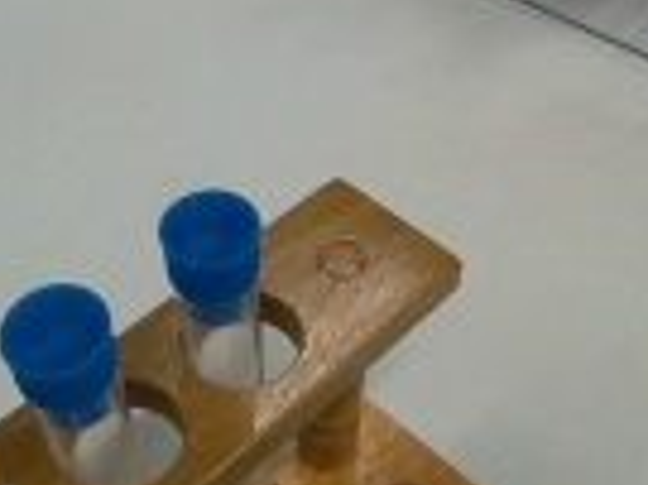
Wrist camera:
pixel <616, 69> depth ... 15.7 in
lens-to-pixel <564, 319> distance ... 12.4 in
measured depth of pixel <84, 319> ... 6.0 in
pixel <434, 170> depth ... 14.0 in
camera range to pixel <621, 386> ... 11.8 in
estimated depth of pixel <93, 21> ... 15.8 in
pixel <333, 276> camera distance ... 8.3 in
